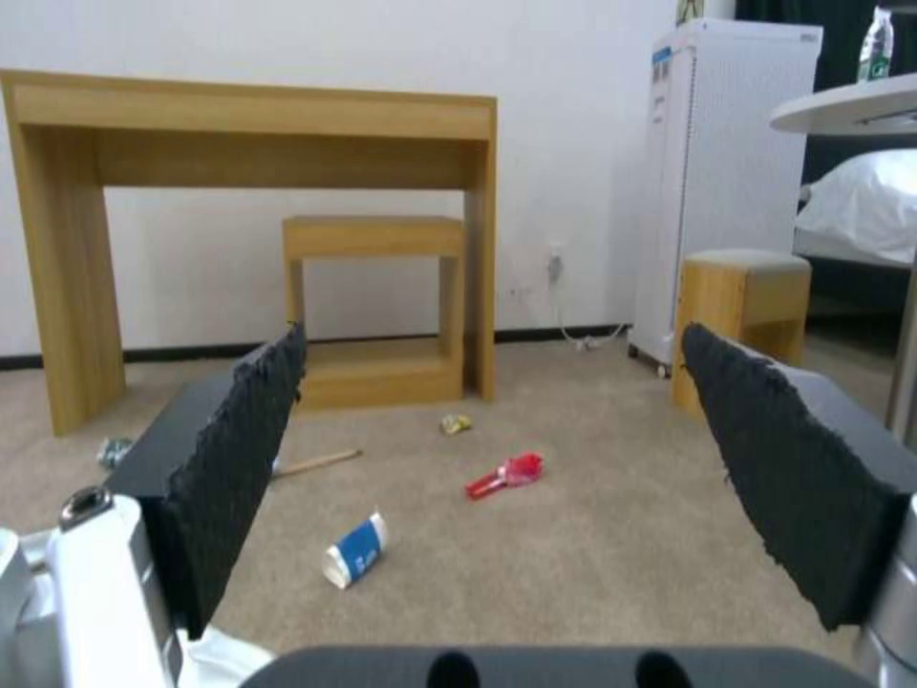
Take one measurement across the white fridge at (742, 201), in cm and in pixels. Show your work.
Actual size: about 59.2 cm
Opposite edges: (645, 193), (795, 206)
Apparent size = sqrt((795 - 645)^2 + (206 - 193)^2) = 151 px
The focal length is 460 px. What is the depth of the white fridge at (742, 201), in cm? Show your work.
Depth = focal length * actual size / apparent size = 460 * 59.2 / 151 = 180.3 cm
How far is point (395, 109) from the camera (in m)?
1.446
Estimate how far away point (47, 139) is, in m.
1.336
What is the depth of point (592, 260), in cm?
235.4
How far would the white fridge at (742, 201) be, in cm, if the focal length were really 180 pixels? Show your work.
Depth = focal length * actual size / apparent size = 180 * 59.2 / 151 = 70.6 cm
